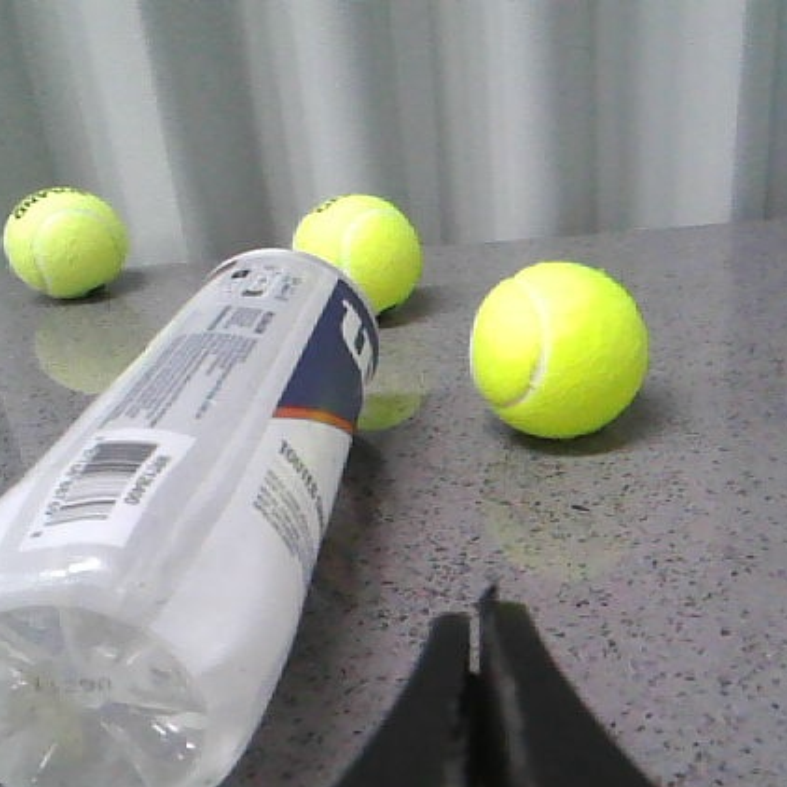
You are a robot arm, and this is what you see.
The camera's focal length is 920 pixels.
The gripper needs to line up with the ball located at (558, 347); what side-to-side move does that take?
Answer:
My estimate is 2.8 cm right.
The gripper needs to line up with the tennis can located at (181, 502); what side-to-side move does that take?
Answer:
My estimate is 6.4 cm left.
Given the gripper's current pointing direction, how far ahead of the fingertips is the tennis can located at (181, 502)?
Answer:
Estimated 8.0 cm.
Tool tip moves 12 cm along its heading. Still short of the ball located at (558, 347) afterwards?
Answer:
Yes
